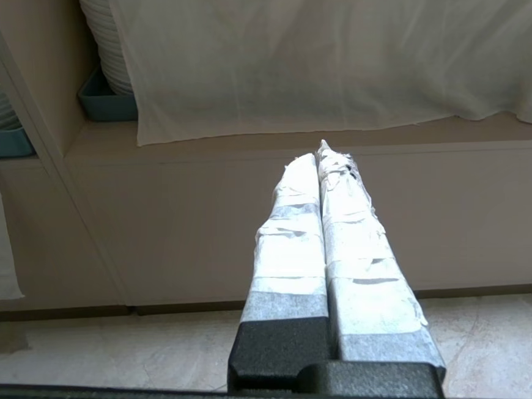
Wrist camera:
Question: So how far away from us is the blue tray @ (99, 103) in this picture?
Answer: Along the camera's viewing axis, the blue tray @ (99, 103) is 55.7 centimeters out.

